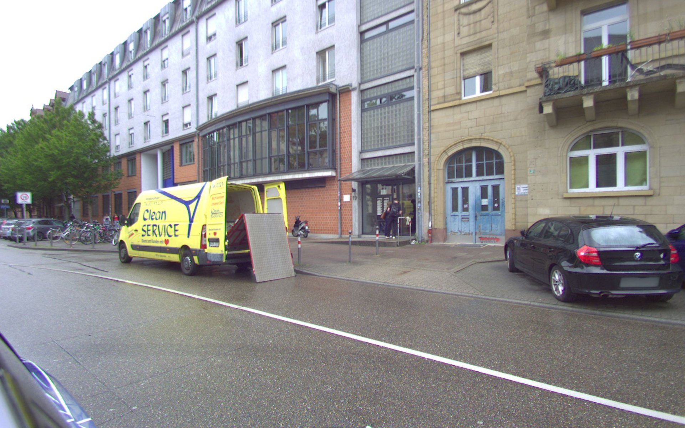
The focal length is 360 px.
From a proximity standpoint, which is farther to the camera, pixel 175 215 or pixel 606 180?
pixel 606 180

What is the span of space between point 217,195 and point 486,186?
9.88 meters

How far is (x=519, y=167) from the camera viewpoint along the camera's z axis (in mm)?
12458

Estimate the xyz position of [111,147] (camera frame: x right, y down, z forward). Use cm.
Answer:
(-2405, -680, 3789)

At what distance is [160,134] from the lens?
30552mm

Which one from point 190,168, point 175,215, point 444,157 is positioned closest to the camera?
point 175,215

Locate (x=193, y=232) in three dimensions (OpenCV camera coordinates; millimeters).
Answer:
(-3743, 498, 9264)

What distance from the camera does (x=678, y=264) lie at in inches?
204

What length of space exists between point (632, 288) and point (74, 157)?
3523 centimetres

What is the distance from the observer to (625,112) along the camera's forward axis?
1028 centimetres

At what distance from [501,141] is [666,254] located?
817 cm

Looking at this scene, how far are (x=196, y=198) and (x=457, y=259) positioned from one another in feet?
24.8

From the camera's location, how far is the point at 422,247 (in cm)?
1370

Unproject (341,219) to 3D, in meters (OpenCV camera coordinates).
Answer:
(0.19, 0.34, 17.60)

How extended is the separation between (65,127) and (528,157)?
35153 millimetres

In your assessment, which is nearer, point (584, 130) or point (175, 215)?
point (175, 215)

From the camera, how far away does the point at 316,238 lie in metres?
18.5

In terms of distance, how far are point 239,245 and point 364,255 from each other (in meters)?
4.35

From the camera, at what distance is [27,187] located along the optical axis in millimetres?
34724

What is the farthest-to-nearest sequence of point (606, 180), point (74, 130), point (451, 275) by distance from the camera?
point (74, 130)
point (606, 180)
point (451, 275)

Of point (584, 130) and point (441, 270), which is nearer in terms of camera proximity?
point (441, 270)

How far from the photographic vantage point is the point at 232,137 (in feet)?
78.5

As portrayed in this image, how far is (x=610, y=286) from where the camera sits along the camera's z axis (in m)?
5.51
